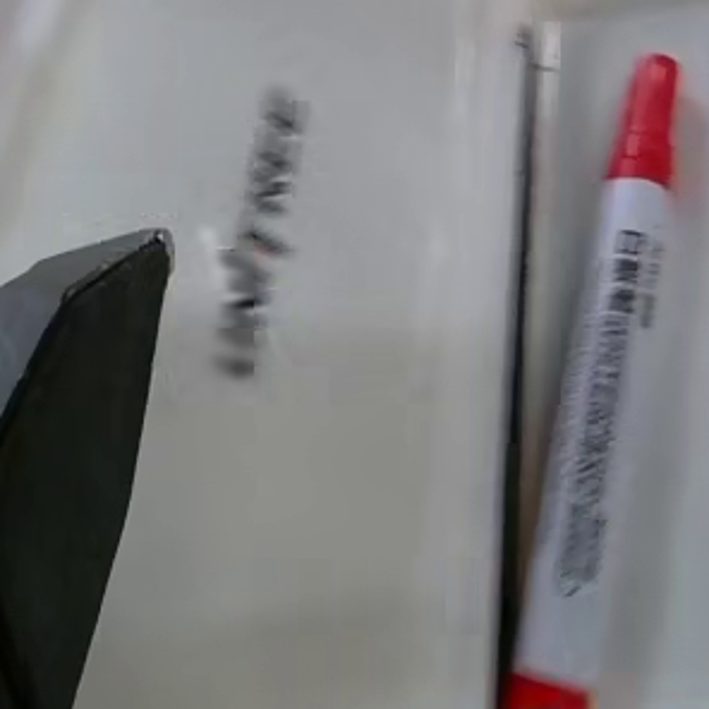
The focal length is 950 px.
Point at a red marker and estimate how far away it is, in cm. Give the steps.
Position in the image: (607, 394)
Edge pixels: (564, 386), (649, 402)
Size in the image = √((649 − 564)² + (402 − 386)²) = 86 px
True size ≈ 1.5 cm
Depth = focal length × true size ÷ size in the image = 950 × 1.5 ÷ 86 = 16.6 cm
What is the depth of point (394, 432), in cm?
16.0
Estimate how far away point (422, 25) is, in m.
0.20
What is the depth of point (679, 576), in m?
0.15
